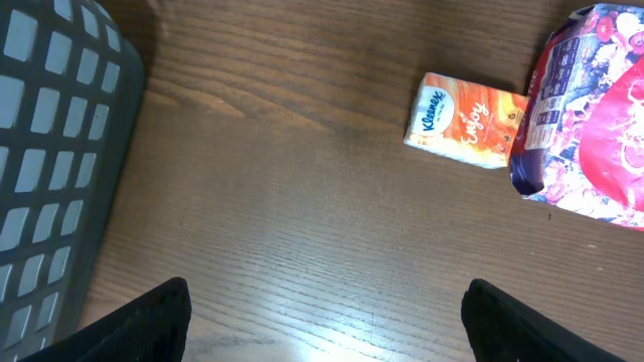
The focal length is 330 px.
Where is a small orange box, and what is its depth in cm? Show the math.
Position in the image: (466, 120)
Opposite edges: (413, 107), (515, 135)
Size in the image = √((515 - 413)² + (135 - 107)²) = 106 px
Physical size ≈ 7.3 cm
Distance = focal length × physical size / size in the image = 330 × 7.3 / 106 = 22.7 cm
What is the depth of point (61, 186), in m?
0.22
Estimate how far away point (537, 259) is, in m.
0.26
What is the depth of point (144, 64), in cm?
29.0
